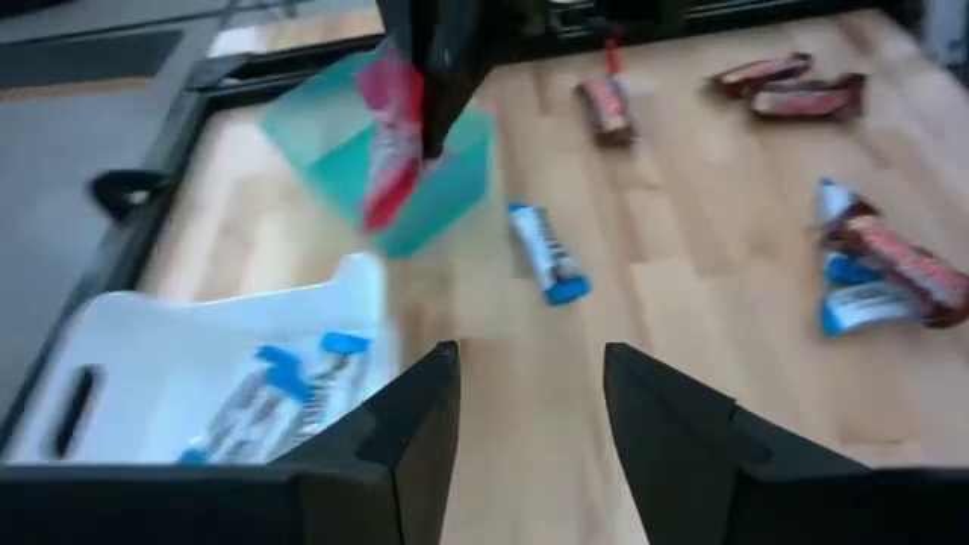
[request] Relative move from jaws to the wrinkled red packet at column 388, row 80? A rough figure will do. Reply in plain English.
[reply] Shift 2 in to the left, 2 in up and 5 in forward.
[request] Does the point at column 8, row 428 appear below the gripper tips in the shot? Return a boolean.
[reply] True.
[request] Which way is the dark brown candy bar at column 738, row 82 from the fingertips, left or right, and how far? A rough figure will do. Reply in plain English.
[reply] My estimate is 8 in to the right.
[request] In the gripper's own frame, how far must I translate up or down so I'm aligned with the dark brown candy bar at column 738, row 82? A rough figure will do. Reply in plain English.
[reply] For the arm to point straight at the dark brown candy bar at column 738, row 82, its up/down shift in the gripper's own frame is 3 in up.
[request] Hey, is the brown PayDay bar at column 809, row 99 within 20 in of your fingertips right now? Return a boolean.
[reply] True
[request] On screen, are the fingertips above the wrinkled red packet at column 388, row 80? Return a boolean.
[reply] False.
